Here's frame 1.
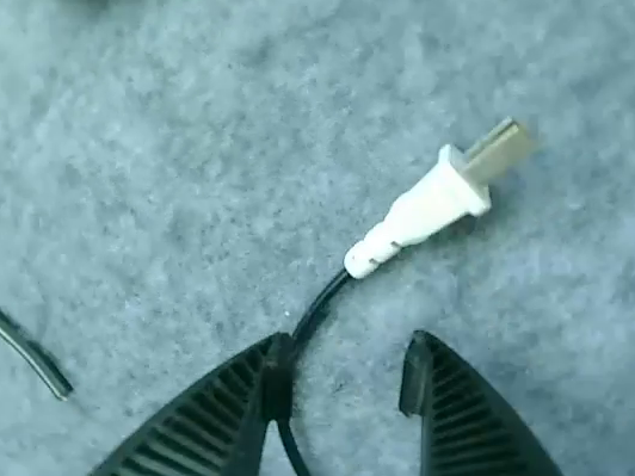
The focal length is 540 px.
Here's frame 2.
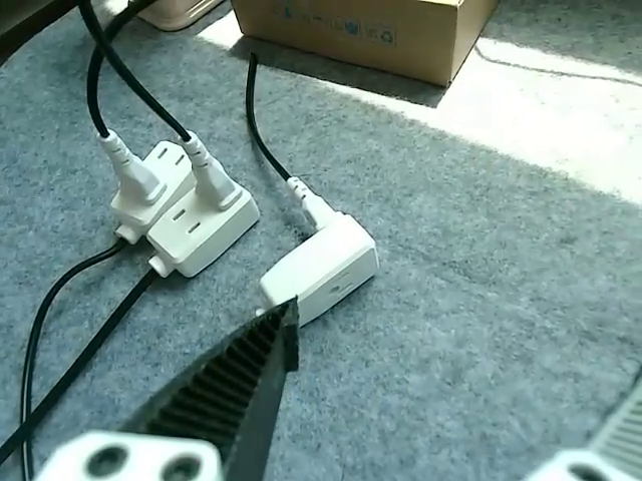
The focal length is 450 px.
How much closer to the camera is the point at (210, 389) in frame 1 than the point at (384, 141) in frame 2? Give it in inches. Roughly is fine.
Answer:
5 inches.
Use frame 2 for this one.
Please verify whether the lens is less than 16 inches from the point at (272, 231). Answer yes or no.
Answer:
Yes.
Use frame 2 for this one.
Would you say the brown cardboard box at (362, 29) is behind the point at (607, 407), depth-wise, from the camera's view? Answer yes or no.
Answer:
Yes.
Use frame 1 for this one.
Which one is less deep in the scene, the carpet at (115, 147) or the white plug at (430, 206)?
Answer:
The white plug.
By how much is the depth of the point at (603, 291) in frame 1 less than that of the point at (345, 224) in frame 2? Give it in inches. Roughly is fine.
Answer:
2 inches.
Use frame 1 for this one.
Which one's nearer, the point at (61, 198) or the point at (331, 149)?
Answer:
The point at (331, 149).
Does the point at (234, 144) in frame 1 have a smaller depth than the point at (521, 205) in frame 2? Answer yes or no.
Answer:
Yes.
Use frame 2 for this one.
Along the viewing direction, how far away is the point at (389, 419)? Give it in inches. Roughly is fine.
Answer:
About 7 inches.
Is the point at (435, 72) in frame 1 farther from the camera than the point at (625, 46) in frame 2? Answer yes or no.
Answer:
No.
